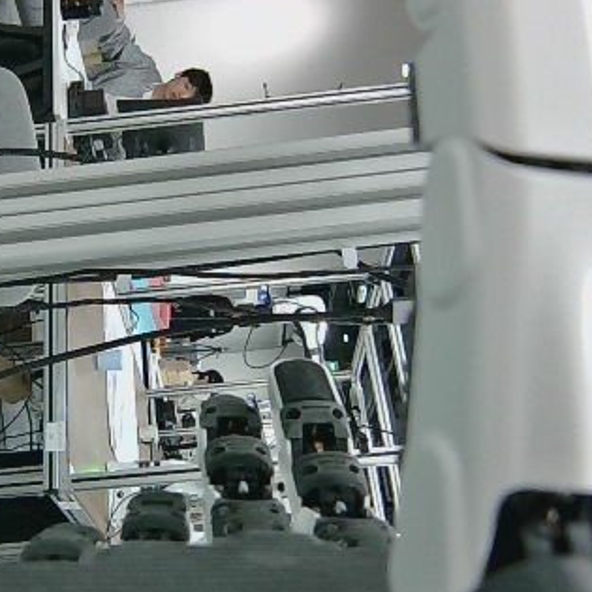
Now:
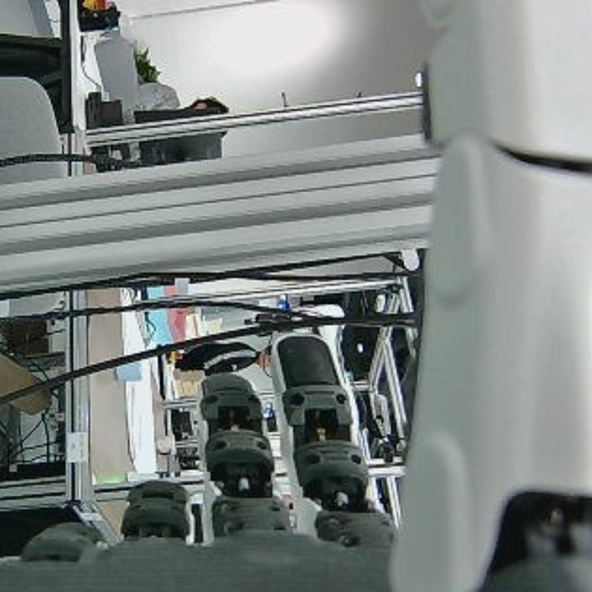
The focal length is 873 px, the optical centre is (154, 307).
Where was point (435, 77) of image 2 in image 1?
moved
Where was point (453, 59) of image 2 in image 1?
moved
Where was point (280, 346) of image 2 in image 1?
moved
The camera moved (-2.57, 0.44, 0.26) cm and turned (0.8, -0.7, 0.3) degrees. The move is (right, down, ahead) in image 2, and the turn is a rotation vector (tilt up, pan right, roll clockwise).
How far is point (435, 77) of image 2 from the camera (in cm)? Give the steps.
Same point in image 1: it moved, so can't triangulate
Depth by eye ≈ 9.1 cm
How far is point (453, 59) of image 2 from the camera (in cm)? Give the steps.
Same point in image 1: it moved, so can't triangulate
Depth by eye ≈ 8.8 cm
